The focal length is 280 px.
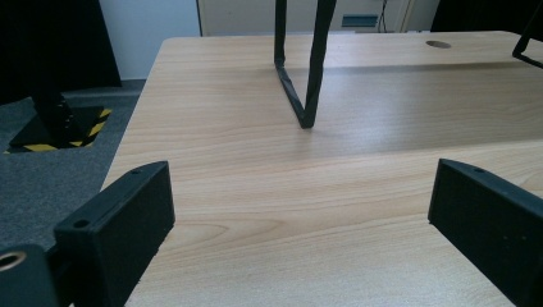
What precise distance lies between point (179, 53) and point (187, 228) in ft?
1.262

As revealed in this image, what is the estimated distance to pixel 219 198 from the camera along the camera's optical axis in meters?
0.212

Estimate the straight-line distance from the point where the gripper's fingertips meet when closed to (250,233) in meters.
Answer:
0.091

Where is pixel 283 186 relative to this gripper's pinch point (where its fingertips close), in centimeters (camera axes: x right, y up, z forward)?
(0.0, -1.9, 11.2)

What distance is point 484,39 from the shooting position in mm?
642

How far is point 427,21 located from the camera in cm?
169.0

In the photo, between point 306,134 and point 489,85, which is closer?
point 306,134

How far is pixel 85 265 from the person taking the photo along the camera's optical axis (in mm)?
58

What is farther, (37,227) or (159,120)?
(37,227)

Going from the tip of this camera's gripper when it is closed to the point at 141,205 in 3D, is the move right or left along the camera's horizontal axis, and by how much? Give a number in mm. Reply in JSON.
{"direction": "left", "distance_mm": 44}

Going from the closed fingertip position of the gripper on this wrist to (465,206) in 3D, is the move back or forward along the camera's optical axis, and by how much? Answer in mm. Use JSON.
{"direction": "back", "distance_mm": 34}

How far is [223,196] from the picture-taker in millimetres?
215

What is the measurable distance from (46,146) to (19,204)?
387mm

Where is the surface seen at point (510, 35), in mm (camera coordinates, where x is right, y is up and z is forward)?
(581, 289, 673)

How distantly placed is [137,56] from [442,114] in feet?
5.180

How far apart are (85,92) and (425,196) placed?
2.051 meters

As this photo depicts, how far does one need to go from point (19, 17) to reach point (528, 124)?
1.550 m

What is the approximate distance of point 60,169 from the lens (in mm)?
1191

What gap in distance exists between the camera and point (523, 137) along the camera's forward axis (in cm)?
29.8

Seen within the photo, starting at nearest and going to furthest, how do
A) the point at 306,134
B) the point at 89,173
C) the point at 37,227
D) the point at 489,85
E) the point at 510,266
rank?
the point at 510,266
the point at 306,134
the point at 489,85
the point at 37,227
the point at 89,173

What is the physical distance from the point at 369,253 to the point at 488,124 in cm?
25.5

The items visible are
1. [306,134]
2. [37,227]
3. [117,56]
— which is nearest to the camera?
[306,134]

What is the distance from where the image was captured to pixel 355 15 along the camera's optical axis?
1.585m

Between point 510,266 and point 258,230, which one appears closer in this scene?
point 510,266

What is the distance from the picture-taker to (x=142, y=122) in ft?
0.975

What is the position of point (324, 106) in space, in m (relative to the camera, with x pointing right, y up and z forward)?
(0.065, 0.057, 0.340)

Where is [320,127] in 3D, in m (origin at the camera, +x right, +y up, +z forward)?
(0.053, 0.029, 0.301)
